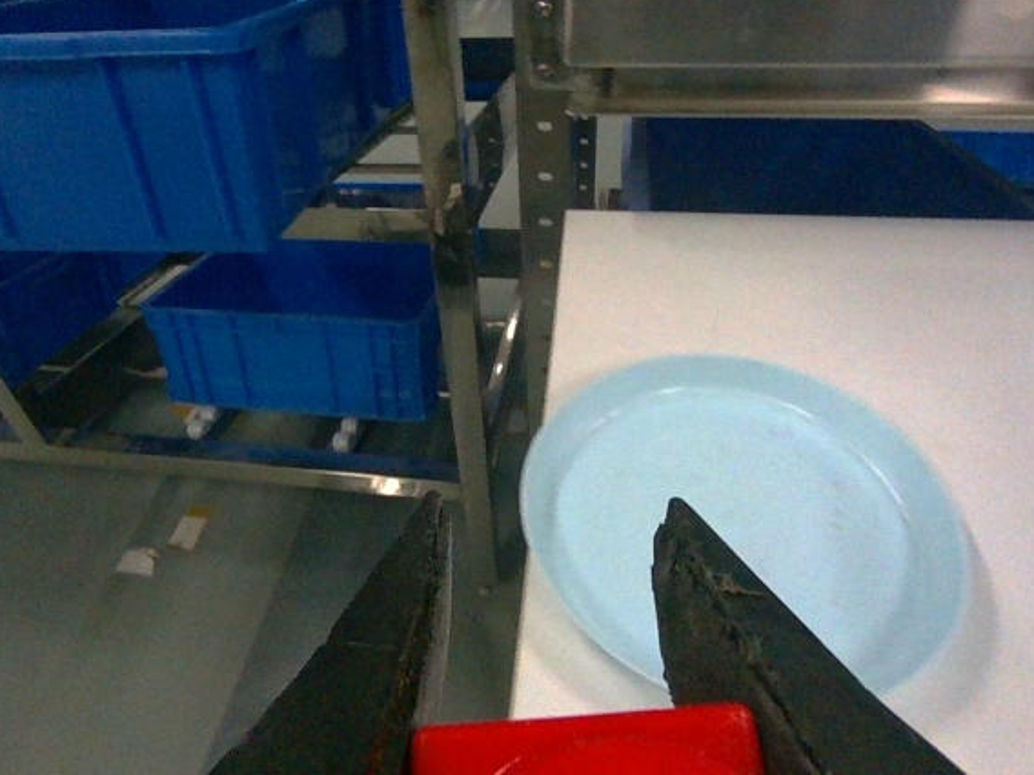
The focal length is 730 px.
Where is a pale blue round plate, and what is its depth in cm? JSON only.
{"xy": [745, 523], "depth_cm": 33.2}
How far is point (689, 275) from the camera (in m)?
0.487
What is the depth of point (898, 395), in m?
0.392
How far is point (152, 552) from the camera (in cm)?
128.1
